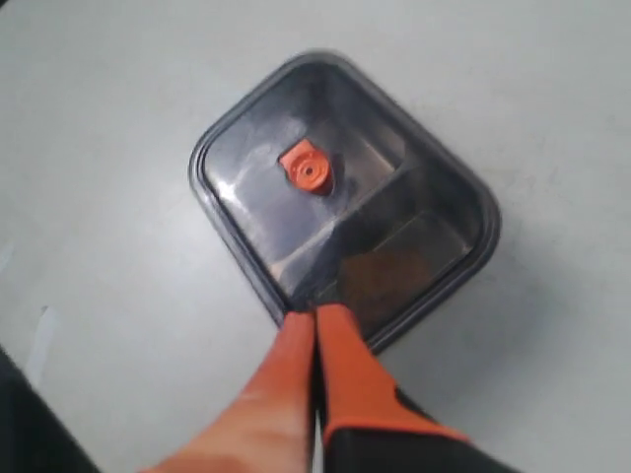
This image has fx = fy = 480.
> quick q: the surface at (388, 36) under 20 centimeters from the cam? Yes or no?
no
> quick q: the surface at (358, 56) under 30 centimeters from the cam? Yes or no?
no
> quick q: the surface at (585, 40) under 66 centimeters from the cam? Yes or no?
yes
